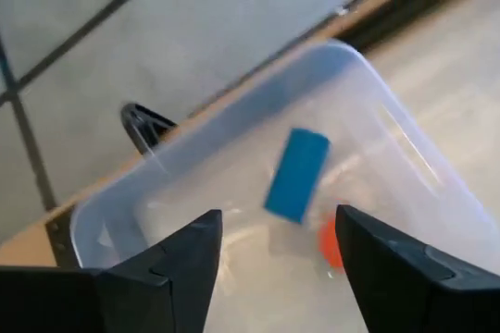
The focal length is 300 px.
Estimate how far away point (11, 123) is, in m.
1.30
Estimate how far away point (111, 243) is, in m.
0.20
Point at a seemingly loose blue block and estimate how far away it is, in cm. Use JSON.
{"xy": [295, 174], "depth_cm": 21.3}
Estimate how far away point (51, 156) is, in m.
1.20
